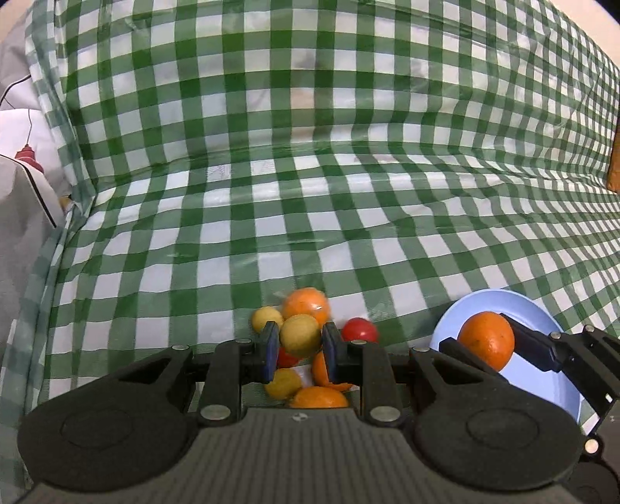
Operator: Pick the nearer of the spot at (454, 258) and the spot at (388, 443).
Robot: spot at (388, 443)
Operator: Report the depth value at the spot at (257, 395). [mm] Number only.
Robot: 208
Operator: checking depth order, the spot at (159, 208) or the spot at (372, 318) nearer the camera?
Robot: spot at (372, 318)
Operator: Report the depth value at the spot at (167, 216). [mm] Number only.
Robot: 320
